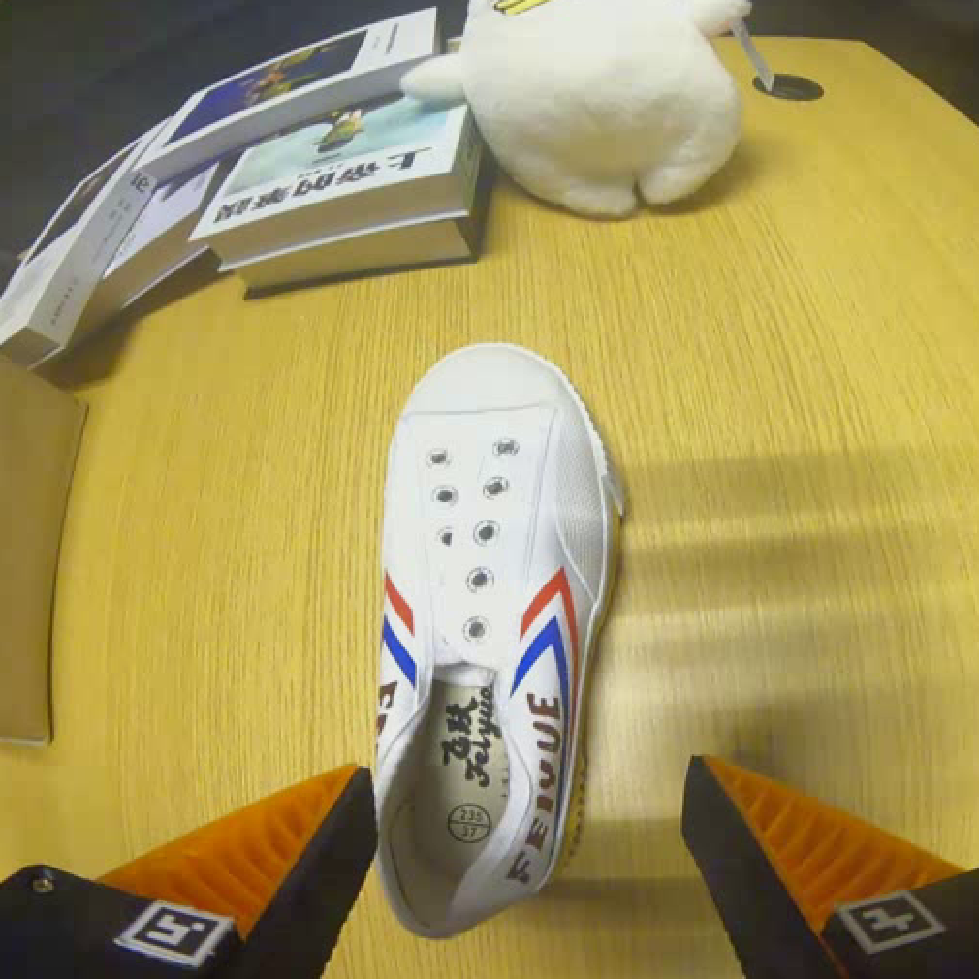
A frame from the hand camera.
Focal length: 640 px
the white shoe - width (mm):
70
the white plush duck z distance from camera (mm):
228
deeper of the tabletop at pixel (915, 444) and the white shoe:
tabletop
